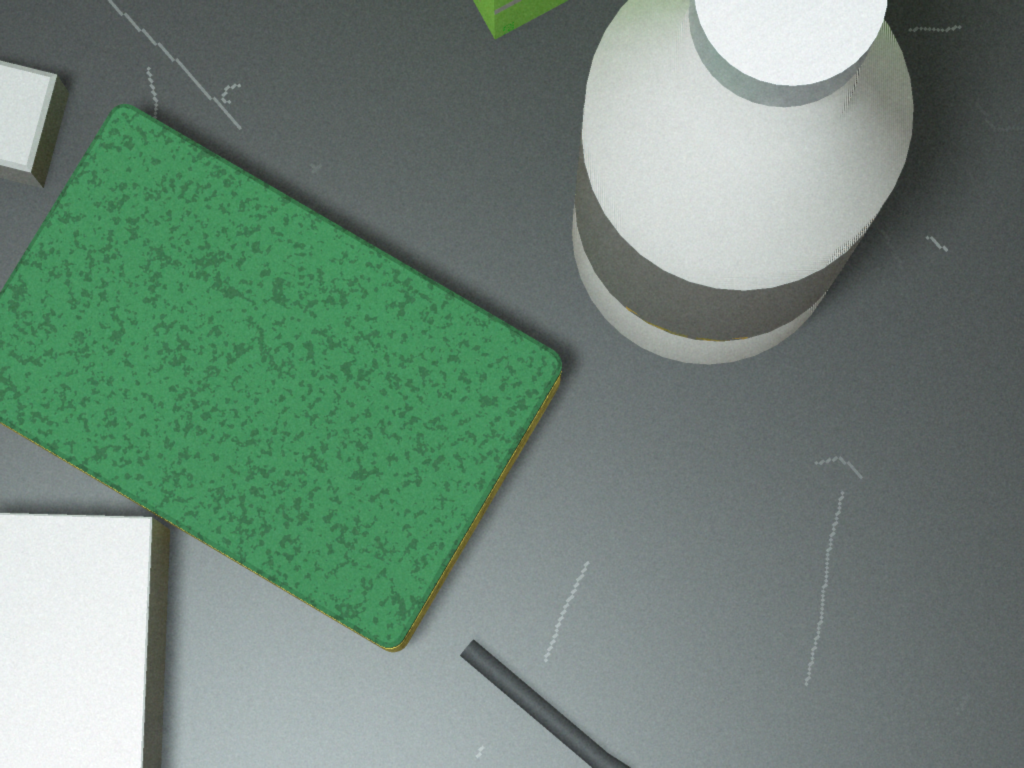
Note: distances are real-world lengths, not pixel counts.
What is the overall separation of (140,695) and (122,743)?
11 millimetres

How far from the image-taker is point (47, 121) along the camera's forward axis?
73.3 cm

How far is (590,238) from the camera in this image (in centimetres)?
68.1

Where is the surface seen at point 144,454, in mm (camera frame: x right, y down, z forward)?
(-78, 15, 711)

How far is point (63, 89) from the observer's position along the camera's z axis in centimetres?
74.3

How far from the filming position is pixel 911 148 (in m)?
0.751

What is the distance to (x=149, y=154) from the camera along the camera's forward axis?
719mm

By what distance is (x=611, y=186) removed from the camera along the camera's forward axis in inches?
23.92

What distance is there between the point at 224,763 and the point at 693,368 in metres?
0.135

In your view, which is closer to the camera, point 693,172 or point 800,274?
point 693,172

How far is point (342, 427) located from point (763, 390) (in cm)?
9.8

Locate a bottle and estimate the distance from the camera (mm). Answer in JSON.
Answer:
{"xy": [733, 165], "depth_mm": 575}

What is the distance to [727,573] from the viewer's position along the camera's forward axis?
739 millimetres

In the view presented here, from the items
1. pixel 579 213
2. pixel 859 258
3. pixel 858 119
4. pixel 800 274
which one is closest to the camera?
pixel 858 119

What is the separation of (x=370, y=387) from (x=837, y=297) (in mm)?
110

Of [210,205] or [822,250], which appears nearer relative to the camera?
[822,250]

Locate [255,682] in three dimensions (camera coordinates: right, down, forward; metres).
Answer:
(-0.056, 0.066, 0.737)

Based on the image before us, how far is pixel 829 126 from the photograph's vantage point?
1.858 ft
